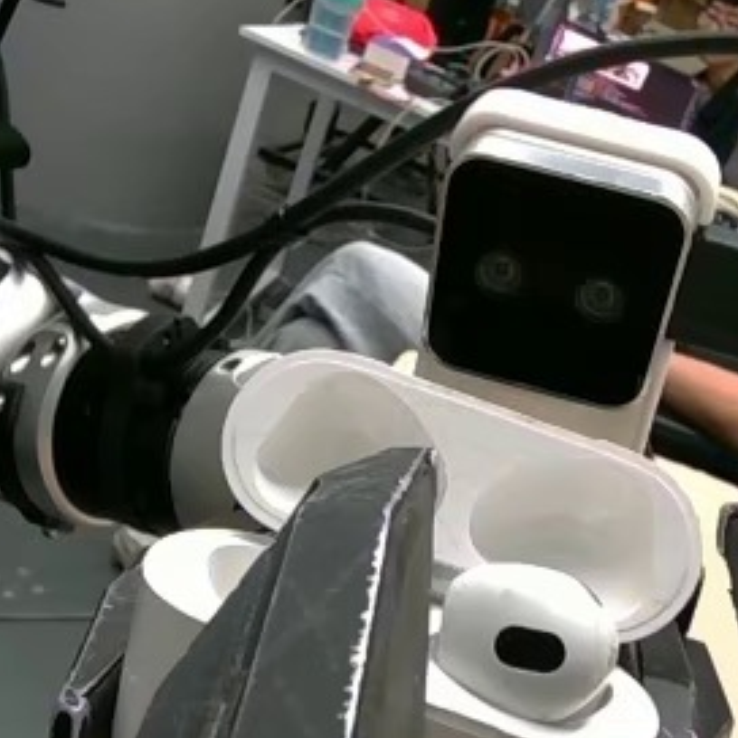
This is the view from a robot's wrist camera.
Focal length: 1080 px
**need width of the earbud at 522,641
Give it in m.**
0.020 meters

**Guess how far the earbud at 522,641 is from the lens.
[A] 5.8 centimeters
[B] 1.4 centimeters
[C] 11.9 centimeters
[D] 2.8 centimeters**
C

